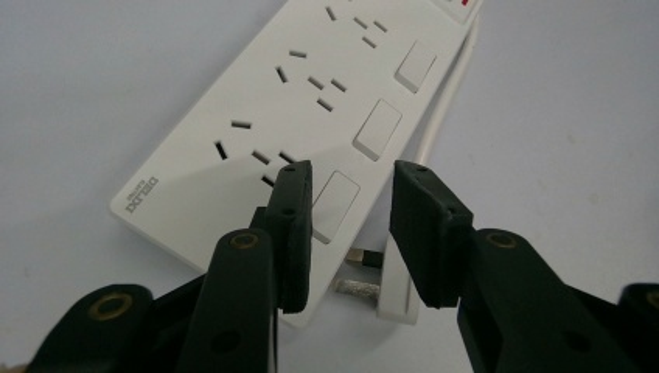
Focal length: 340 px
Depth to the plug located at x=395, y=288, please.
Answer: That's 13.5 centimeters.
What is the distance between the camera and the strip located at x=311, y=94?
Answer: I'd estimate 15.1 centimeters.
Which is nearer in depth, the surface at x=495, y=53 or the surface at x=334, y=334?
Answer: Pretty sure it's the surface at x=334, y=334.
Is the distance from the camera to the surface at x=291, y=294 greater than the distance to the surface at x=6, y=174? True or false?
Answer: false
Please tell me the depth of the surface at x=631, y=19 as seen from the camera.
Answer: Close to 28.7 centimeters.
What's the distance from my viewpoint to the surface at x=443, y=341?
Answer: The camera is 17.0 centimeters from the surface at x=443, y=341.
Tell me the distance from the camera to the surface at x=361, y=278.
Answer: I'd say 16.3 centimeters.
